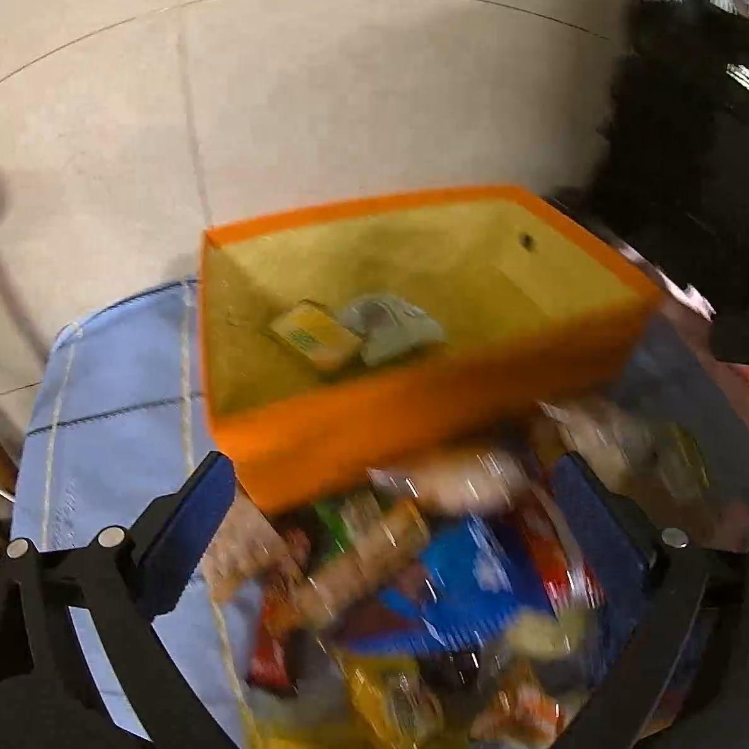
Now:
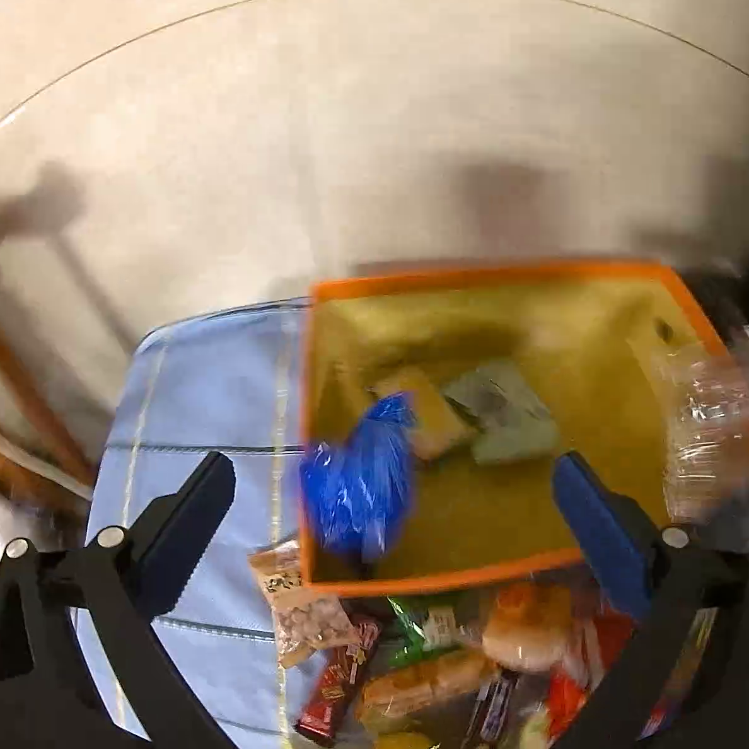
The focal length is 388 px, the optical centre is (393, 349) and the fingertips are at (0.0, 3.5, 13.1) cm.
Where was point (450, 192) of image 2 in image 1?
[318, 156]
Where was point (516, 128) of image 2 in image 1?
[370, 94]
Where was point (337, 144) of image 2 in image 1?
[222, 125]
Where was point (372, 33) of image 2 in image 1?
[251, 31]
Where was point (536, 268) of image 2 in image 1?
[401, 199]
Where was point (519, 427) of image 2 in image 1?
[402, 327]
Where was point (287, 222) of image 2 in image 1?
[182, 199]
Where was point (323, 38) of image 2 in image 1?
[211, 37]
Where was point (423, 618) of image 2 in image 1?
[342, 509]
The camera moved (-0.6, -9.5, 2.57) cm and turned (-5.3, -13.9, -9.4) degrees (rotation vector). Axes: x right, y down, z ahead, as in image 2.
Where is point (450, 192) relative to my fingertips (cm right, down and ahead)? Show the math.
Match in image 1: (318, 156)
Lens distortion: too large to triangulate
Depth by eye ≈ 30.1 cm
Right of the camera ≈ 4.7 cm
Down from the camera ≈ -13.0 cm
From the fingertips = (right, down, depth) - fingertips = (4.7, -13.0, 30.1) - (0.0, 3.5, 13.1) = (4.7, -16.5, 17.0) cm
If I closed now, would that point be between the fingertips? no
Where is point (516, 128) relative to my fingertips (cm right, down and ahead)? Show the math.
Match in image 1: (370, 94)
Lens distortion: too large to triangulate
Depth by eye ≈ 25.5 cm
Right of the camera ≈ 9.5 cm
Down from the camera ≈ -17.2 cm
From the fingertips = (right, down, depth) - fingertips = (9.5, -17.2, 25.5) - (0.0, 3.5, 13.1) = (9.5, -20.7, 12.4) cm
If I closed now, would that point be between the fingertips? no
